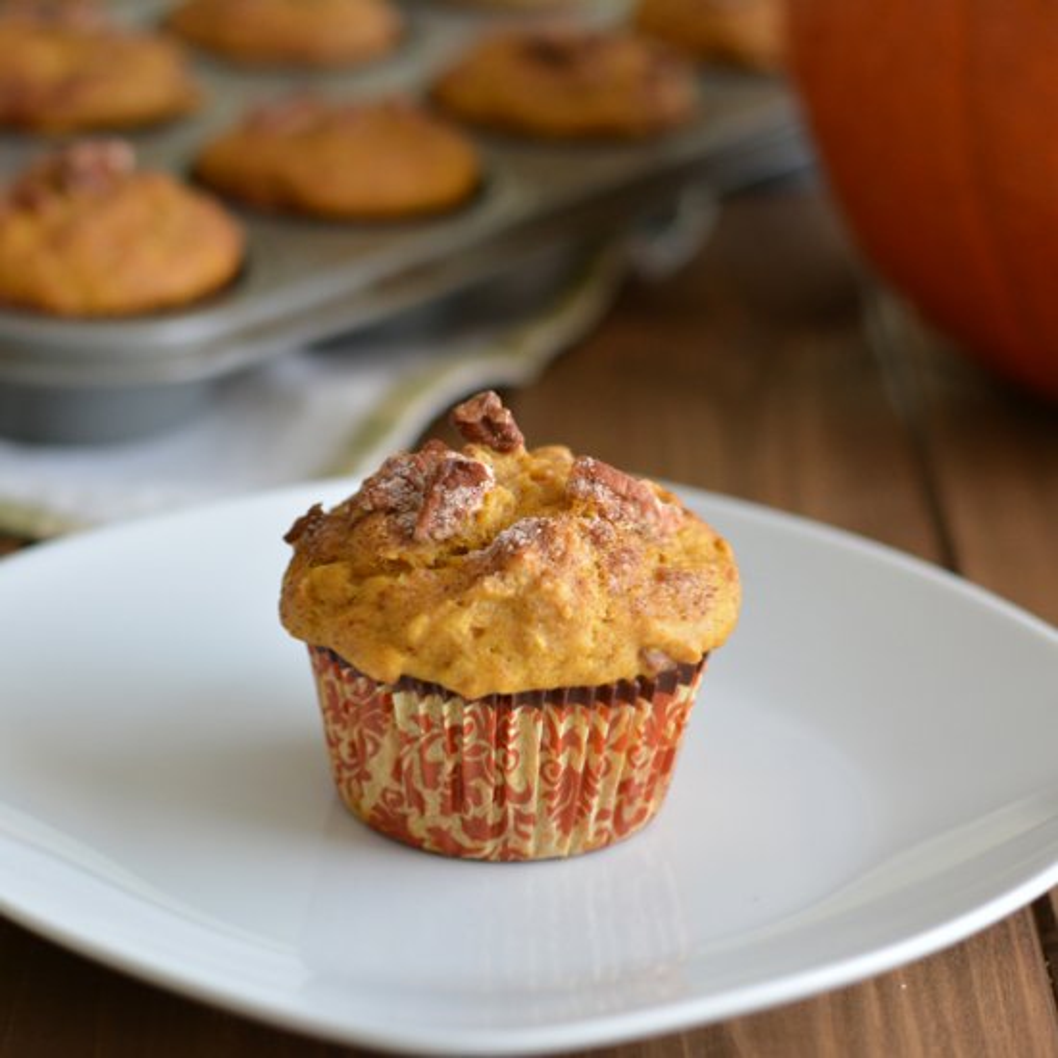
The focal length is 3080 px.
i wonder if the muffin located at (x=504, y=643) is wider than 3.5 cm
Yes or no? Yes.
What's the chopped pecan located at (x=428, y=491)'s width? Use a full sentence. From the image, the width of the chopped pecan located at (x=428, y=491) is estimated at 1.5 cm.
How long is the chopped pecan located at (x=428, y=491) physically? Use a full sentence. The real-world length of the chopped pecan located at (x=428, y=491) comes to approximately 2.3 cm.
